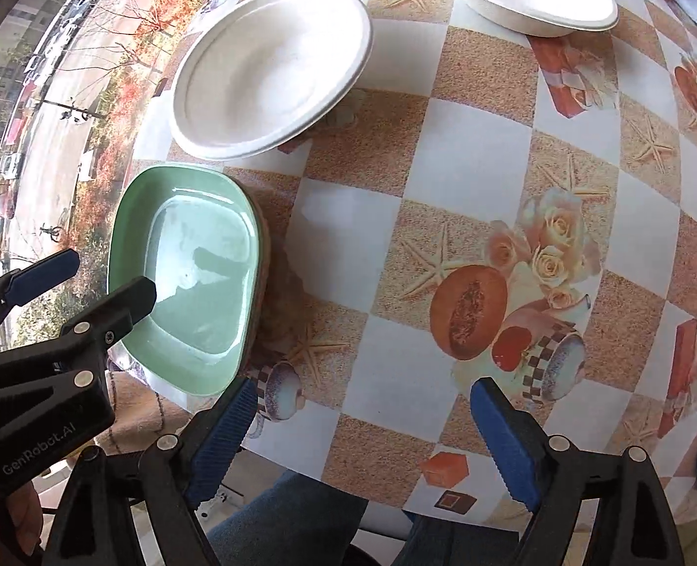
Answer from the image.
depth to the surface at <508, 327>	13.5 cm.
the surface at <205, 460> camera range	6.5 cm.
distance camera to the surface at <387, 273>	14.9 cm.
depth to the surface at <562, 189>	11.9 cm.
the surface at <333, 292> z-depth	15.9 cm.
